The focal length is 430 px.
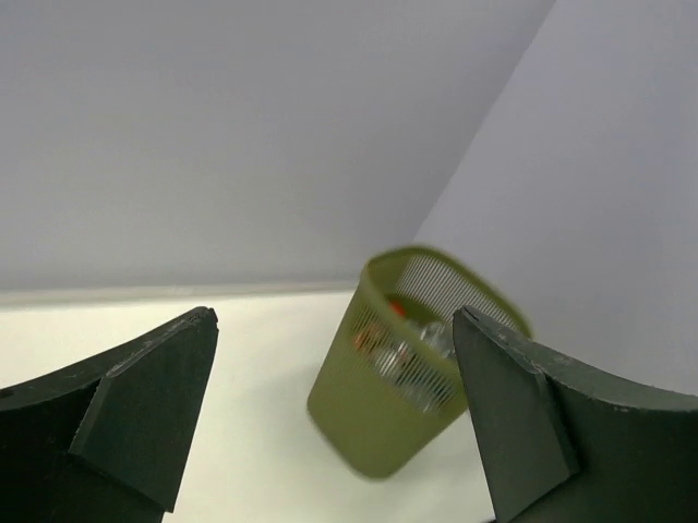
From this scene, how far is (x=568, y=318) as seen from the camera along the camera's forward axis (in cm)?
79.2

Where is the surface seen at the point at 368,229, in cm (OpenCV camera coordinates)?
(3.8, -9.1, 101.4)

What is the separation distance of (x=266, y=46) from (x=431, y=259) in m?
0.420

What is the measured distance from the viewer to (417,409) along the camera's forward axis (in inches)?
21.96

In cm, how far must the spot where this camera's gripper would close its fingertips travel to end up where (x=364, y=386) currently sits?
47.3

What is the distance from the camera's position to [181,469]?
0.121 metres

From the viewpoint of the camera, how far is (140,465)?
0.317 feet

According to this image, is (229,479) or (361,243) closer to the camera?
(229,479)

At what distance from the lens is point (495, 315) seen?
27.27 inches

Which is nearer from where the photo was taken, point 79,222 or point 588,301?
point 79,222

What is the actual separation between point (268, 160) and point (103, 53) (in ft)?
0.956

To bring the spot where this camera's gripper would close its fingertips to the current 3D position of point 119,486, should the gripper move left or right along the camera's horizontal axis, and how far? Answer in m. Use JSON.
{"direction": "left", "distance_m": 0.043}

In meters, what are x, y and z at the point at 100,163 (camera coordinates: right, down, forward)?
(-0.370, -0.153, 0.623)

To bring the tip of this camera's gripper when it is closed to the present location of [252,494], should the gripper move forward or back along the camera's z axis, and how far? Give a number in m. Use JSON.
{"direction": "forward", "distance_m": 0.438}

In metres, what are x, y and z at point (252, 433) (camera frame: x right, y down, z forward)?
(-0.155, 0.257, 0.660)

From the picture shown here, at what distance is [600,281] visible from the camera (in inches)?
29.32

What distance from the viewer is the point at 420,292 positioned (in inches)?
29.79

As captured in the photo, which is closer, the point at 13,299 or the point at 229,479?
the point at 229,479

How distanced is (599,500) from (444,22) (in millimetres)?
817

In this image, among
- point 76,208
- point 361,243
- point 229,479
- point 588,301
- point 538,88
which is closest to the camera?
point 229,479

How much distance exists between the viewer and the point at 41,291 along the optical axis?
0.710 metres

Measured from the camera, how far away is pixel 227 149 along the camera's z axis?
70.5 cm

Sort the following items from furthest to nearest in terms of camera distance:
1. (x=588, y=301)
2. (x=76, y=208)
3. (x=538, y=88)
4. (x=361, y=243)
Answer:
(x=361, y=243), (x=538, y=88), (x=588, y=301), (x=76, y=208)

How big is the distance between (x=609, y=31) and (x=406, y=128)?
380 mm

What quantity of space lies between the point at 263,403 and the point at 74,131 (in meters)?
0.491

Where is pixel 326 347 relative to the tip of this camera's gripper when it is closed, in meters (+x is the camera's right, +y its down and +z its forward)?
(-0.046, 0.146, 0.724)
